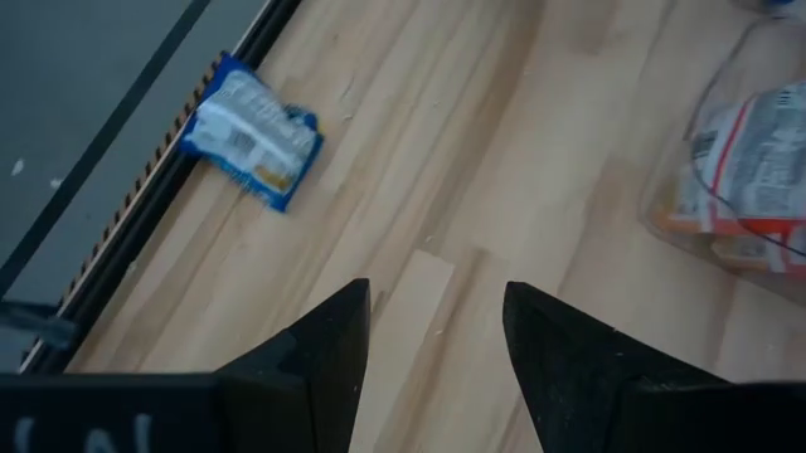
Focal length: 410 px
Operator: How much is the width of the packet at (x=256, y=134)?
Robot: 117 millimeters.
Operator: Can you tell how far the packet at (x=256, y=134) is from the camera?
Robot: 385 millimeters.
